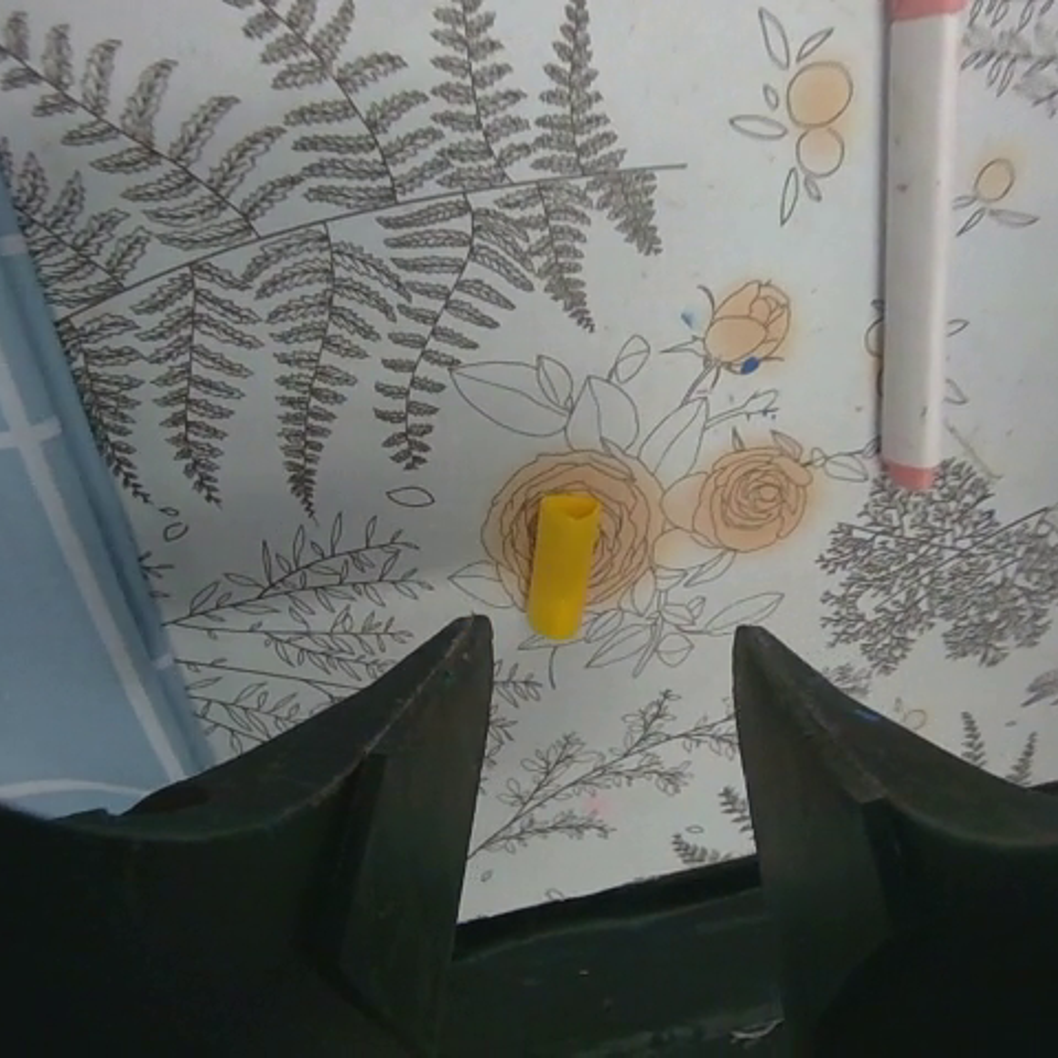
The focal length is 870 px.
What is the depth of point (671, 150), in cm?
15.8
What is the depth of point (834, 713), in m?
0.100
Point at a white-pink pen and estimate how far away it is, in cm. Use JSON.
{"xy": [911, 446], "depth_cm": 18.7}
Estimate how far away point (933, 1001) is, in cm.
6.2
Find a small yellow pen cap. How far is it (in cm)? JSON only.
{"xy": [569, 519], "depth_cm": 17.8}
